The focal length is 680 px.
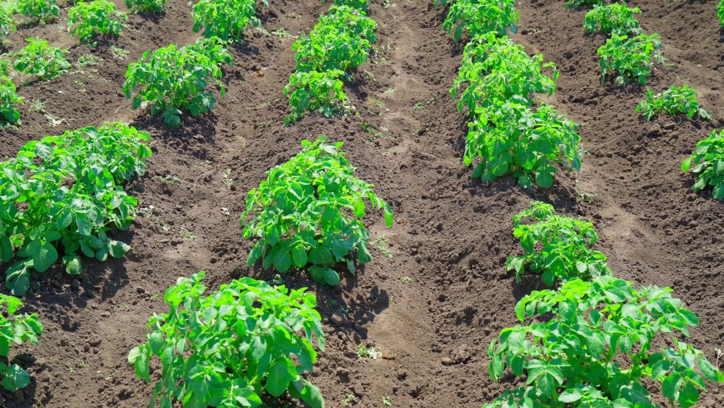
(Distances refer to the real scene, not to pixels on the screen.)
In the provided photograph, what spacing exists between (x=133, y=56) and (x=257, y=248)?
5745 millimetres

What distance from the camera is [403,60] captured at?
9836mm

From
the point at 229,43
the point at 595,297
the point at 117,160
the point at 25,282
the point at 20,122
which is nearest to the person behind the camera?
the point at 595,297

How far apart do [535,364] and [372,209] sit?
3.27 m

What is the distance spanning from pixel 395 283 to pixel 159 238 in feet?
7.33

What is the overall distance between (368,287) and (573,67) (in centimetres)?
515

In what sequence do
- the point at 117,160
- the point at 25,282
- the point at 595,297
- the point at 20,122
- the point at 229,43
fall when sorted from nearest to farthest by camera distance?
the point at 595,297
the point at 25,282
the point at 117,160
the point at 20,122
the point at 229,43

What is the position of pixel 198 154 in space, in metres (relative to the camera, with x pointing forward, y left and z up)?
(7.62, 1.82, 0.55)

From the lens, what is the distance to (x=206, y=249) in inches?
247

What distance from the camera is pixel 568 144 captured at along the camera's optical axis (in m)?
6.07

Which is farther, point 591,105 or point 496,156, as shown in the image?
point 591,105

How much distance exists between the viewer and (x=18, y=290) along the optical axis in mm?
5160

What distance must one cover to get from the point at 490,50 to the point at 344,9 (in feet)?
7.01

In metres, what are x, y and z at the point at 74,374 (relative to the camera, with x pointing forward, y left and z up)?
(4.89, 2.06, -1.22)

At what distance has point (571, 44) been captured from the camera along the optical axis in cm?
961

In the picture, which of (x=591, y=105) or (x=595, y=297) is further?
(x=591, y=105)

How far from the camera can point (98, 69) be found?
928 cm

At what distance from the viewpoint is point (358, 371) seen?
15.9ft

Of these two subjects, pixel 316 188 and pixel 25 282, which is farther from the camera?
pixel 316 188

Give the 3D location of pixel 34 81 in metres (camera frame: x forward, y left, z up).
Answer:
(8.74, 4.19, 1.57)

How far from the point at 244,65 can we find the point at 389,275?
191 inches

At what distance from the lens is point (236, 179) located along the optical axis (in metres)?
7.30

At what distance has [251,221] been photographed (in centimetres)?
540
